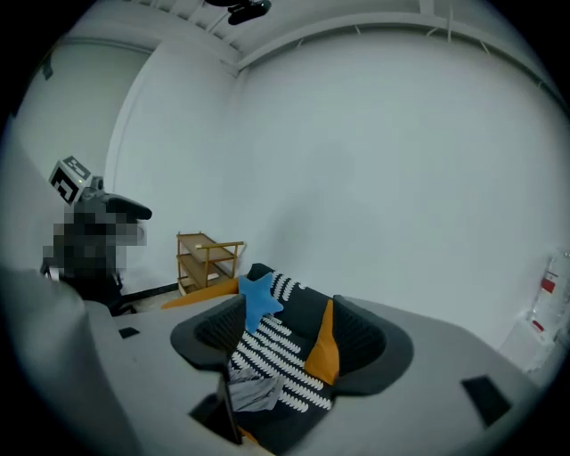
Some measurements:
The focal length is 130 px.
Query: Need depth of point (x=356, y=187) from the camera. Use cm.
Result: 67 centimetres
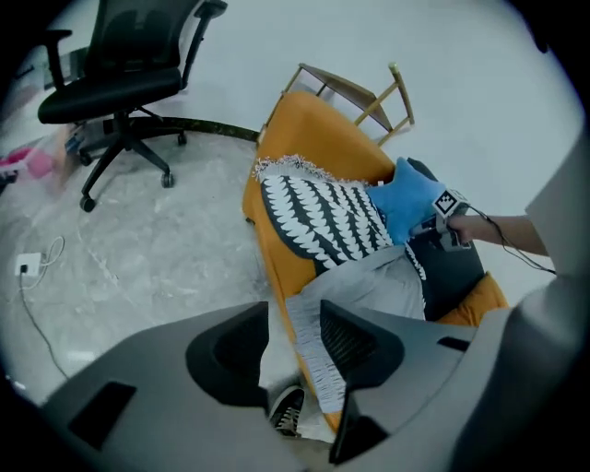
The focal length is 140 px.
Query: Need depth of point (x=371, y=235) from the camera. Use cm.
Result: 32 centimetres
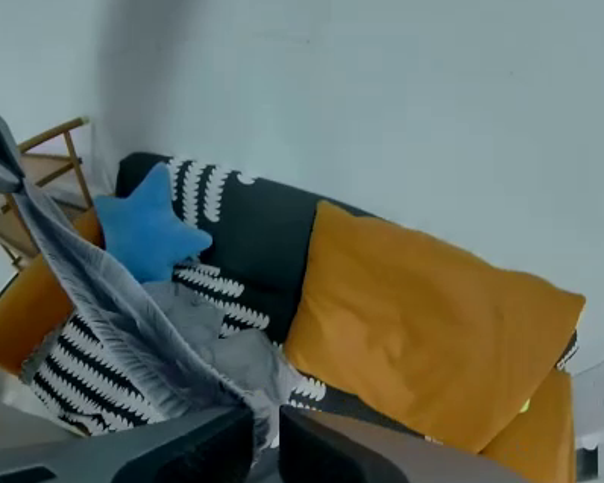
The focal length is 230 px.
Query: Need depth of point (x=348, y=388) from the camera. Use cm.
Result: 47 centimetres
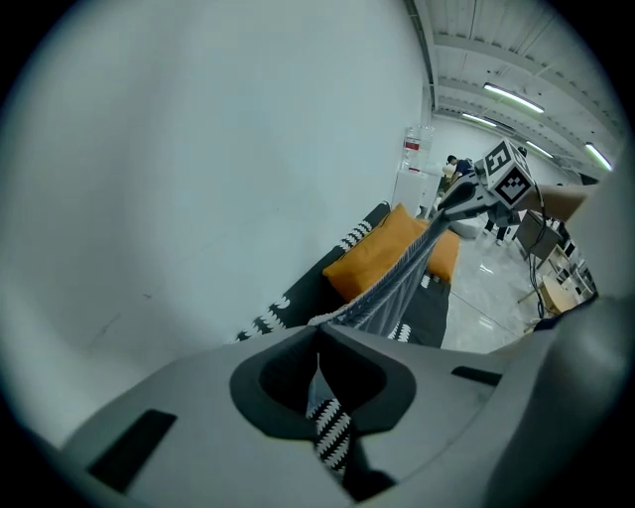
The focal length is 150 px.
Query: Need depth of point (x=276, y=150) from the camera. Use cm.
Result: 31 centimetres
